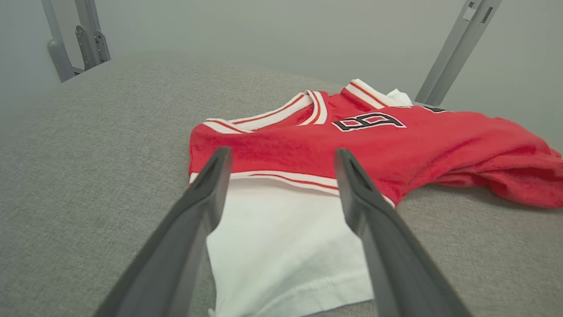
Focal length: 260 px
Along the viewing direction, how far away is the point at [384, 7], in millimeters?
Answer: 578 mm
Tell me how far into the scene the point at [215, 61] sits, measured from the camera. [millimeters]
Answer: 408 mm
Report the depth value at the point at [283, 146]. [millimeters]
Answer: 217 mm
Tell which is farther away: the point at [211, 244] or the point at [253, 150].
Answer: The point at [253, 150]
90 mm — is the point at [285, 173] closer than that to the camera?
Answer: Nope
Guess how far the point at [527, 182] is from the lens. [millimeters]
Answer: 229 mm
